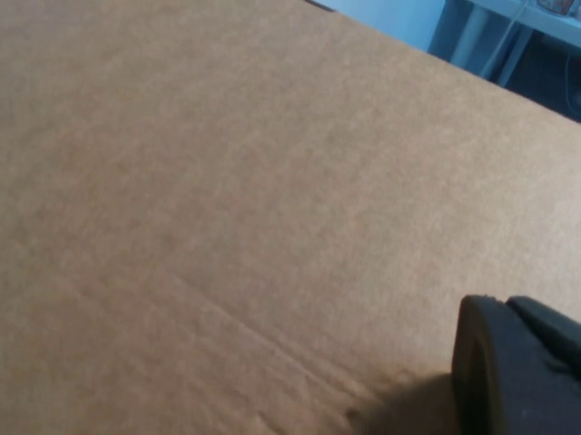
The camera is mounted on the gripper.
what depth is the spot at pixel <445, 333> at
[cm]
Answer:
19.1 centimeters
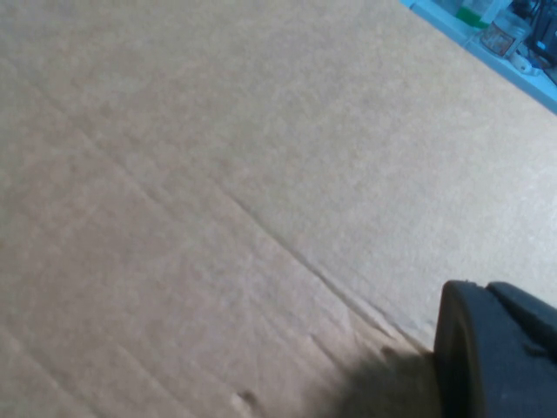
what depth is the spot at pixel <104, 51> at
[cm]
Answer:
20.1 centimeters
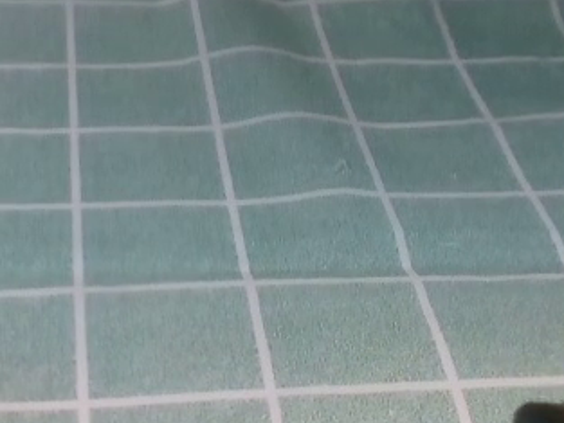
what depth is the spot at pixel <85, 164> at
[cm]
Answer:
32.1 centimeters
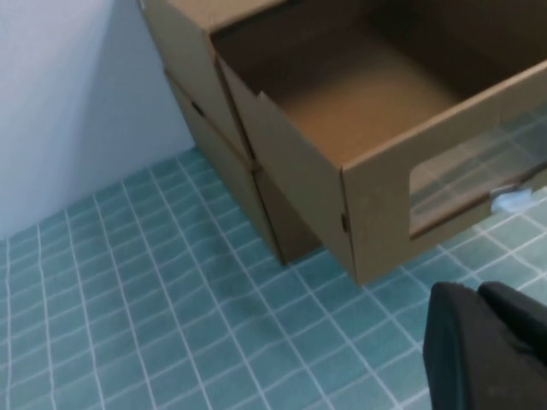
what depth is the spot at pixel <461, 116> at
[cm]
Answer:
29.5 centimeters
